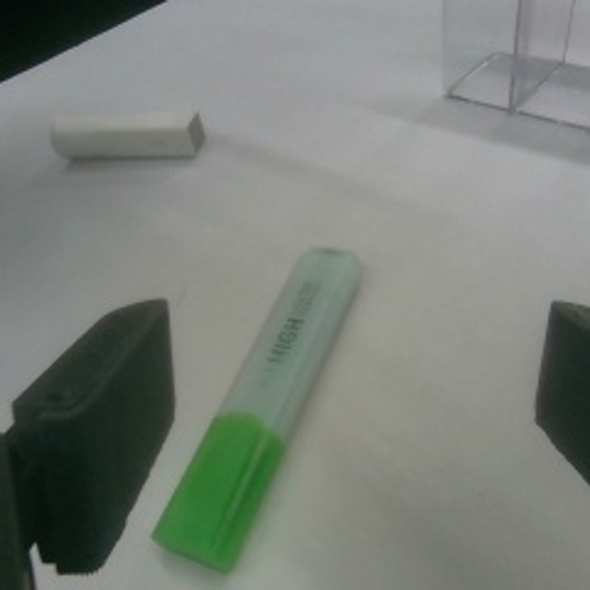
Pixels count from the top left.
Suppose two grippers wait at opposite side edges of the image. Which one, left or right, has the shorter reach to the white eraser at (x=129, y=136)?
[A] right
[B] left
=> B
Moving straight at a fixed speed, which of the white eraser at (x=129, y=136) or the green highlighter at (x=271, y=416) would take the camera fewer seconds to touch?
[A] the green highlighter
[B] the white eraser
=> A
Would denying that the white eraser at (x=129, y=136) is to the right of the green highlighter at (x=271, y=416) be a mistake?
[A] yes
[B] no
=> B
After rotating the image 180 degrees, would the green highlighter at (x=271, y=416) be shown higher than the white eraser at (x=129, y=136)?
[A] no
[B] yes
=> B
